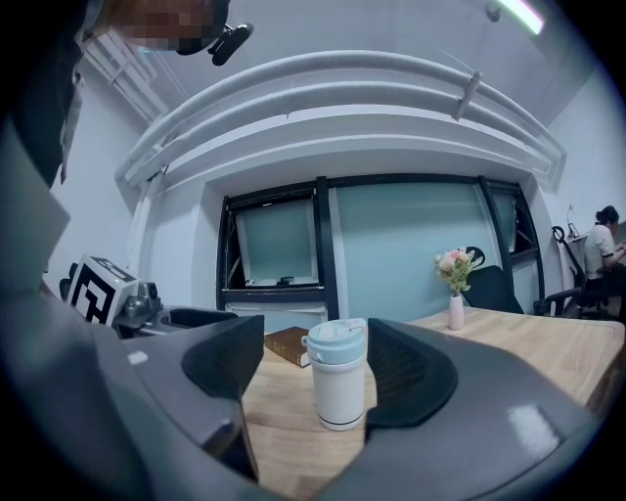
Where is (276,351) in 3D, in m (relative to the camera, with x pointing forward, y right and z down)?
(0.448, -0.139, 0.366)

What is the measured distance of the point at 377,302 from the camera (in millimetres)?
1025

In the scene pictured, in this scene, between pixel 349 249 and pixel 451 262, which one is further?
pixel 349 249

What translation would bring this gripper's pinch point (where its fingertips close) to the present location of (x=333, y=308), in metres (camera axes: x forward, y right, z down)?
(0.839, 0.123, 0.355)

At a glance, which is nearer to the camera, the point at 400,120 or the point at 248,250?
the point at 400,120

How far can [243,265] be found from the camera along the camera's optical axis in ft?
4.551

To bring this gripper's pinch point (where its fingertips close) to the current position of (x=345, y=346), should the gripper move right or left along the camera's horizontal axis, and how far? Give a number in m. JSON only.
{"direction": "right", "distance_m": 0.047}

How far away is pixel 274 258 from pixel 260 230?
0.307m

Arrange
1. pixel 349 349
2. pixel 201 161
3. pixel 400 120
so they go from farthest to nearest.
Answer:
pixel 201 161 > pixel 400 120 > pixel 349 349

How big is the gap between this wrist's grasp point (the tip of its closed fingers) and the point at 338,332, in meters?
0.119

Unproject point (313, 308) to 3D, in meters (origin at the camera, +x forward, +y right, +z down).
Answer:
(1.040, -0.017, 0.448)

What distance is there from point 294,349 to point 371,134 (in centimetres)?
138.8

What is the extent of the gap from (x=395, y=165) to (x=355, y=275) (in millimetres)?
948

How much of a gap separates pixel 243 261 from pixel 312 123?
1348mm

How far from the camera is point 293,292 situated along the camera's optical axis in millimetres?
1046

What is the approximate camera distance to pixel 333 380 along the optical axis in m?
0.169

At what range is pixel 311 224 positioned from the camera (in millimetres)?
1288

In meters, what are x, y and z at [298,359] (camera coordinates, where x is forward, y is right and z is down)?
(0.364, -0.049, 0.321)

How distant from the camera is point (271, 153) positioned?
3.222ft

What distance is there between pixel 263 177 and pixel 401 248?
1245 mm

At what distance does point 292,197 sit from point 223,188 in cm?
64.9

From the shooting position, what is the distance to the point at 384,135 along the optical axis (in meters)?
0.915

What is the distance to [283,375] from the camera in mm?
325

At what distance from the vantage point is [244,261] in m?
1.391

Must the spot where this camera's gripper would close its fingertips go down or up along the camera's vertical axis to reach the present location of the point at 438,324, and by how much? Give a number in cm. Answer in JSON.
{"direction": "down", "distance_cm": 28.6}

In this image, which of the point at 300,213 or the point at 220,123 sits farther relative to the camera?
the point at 300,213

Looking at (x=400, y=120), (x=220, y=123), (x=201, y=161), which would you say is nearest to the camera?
(x=220, y=123)
